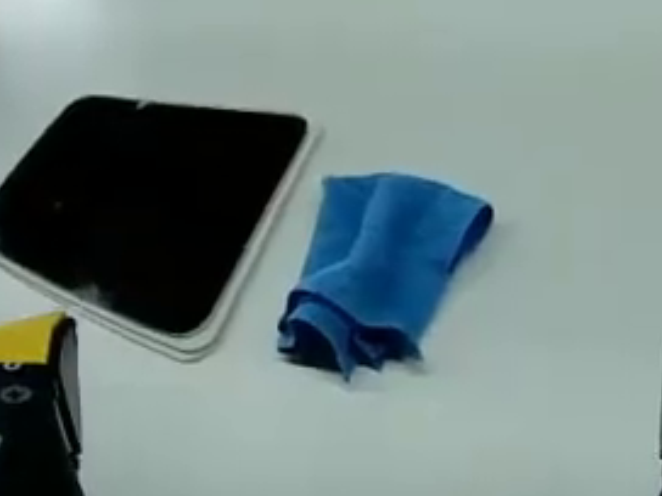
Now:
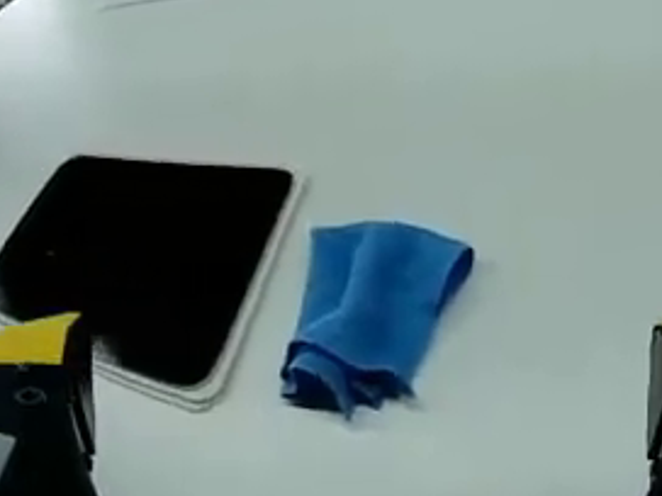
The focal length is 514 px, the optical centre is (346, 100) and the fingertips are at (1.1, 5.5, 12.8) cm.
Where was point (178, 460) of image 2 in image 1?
[166, 416]
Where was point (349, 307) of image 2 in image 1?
[358, 259]
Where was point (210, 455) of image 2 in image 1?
[200, 412]
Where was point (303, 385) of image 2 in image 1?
[301, 339]
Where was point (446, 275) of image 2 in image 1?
[462, 233]
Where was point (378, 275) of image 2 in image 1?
[390, 228]
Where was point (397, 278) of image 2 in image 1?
[410, 233]
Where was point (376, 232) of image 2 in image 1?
[390, 185]
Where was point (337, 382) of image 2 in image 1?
[338, 338]
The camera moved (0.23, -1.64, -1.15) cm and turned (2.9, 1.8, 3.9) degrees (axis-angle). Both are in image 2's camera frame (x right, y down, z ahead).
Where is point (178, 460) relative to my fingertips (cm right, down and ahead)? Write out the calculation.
In image 1: (166, 416)
Lens distortion: too large to triangulate
Estimated depth ≈ 19.6 cm
Right of the camera ≈ -8.2 cm
Down from the camera ≈ 17.7 cm
Offset = (right, down, depth) - fingertips = (-8.2, 17.7, 19.6) - (1.1, 5.5, 12.8) = (-9.3, 12.2, 6.8) cm
Between the fingers? no
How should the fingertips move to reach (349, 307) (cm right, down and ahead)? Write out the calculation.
In image 1: (358, 259)
Lens distortion: too large to triangulate
Estimated depth ≈ 22.3 cm
Right of the camera ≈ 0.1 cm
Down from the camera ≈ 9.5 cm
Offset = (right, down, depth) - fingertips = (0.1, 9.5, 22.3) - (1.1, 5.5, 12.8) = (-1.0, 4.0, 9.5) cm
Between the fingers? no
